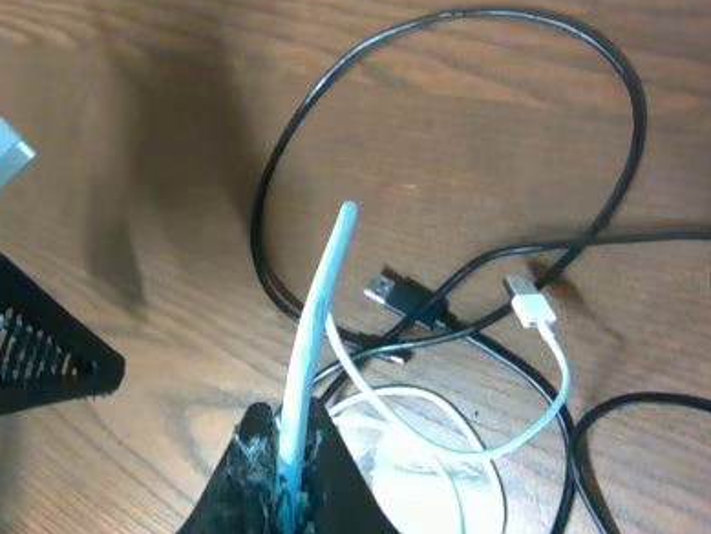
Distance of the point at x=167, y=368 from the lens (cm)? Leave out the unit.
36.0
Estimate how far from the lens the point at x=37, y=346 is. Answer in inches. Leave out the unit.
8.6
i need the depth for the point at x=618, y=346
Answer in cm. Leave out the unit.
28.0
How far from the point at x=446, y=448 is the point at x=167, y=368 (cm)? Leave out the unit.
17.4
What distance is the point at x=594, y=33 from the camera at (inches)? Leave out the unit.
11.8
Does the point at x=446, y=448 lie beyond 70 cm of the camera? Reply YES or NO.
NO
